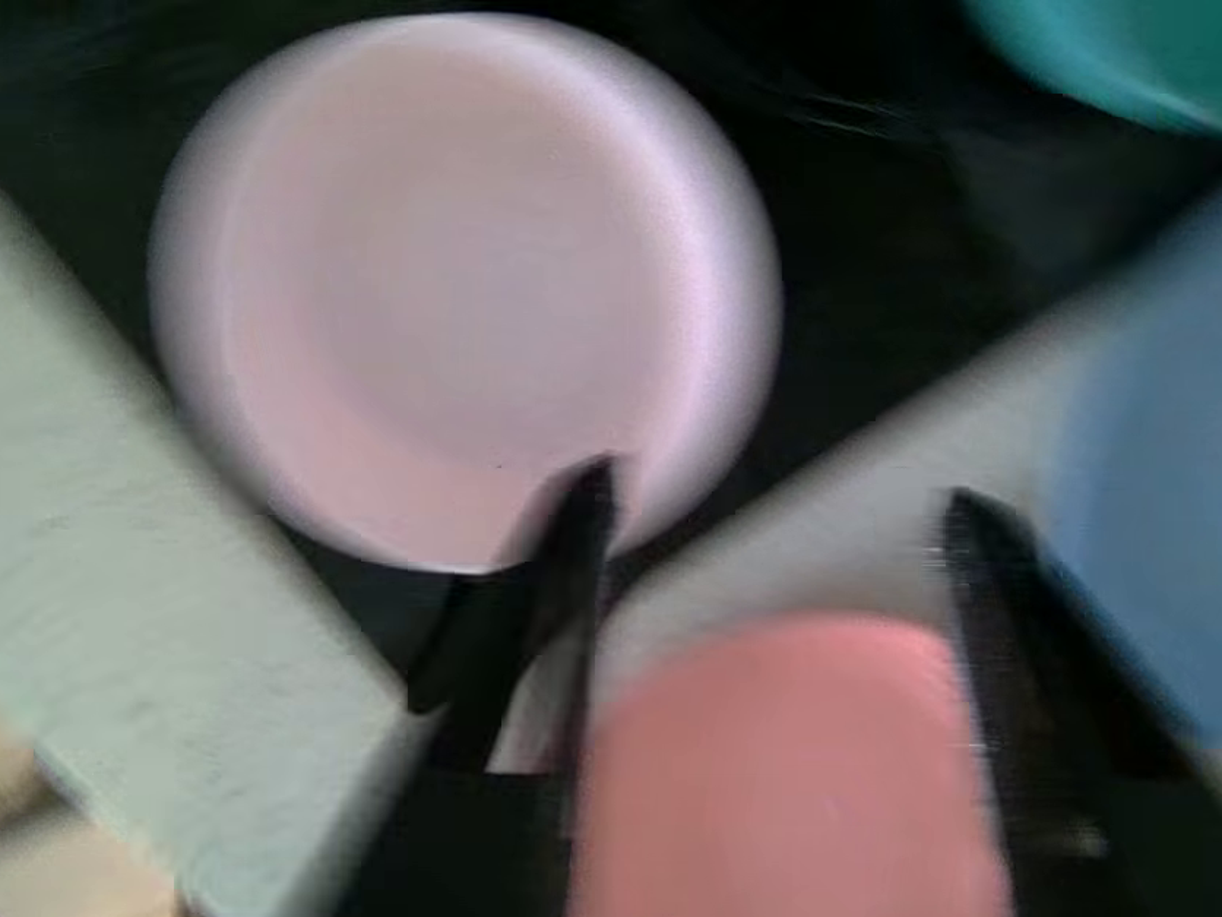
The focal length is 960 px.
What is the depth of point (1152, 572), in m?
0.33
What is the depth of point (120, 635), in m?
0.30
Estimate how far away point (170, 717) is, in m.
0.31
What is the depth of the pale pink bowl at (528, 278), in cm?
27.9
